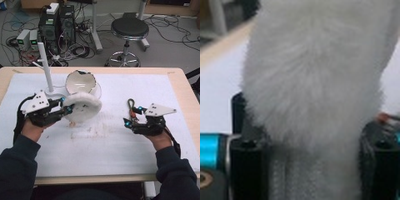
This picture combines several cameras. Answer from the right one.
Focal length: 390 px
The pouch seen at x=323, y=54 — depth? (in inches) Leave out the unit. 3.4
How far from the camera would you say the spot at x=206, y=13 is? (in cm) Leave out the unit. 278.9
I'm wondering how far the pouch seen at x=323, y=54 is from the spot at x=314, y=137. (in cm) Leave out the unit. 1.8
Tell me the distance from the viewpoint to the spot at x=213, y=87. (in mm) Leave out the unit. 491
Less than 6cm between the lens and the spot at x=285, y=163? no
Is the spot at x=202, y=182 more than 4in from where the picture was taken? no
